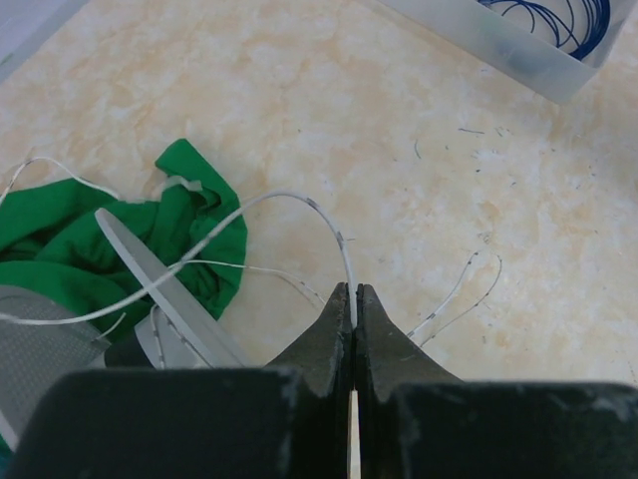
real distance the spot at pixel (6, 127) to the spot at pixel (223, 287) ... 25 cm
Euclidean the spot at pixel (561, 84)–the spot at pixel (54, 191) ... 44 cm
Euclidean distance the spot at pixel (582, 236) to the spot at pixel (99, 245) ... 40 cm
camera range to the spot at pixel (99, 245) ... 34 cm
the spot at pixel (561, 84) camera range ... 37 cm
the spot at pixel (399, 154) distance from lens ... 39 cm
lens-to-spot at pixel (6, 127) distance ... 40 cm
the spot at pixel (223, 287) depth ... 35 cm
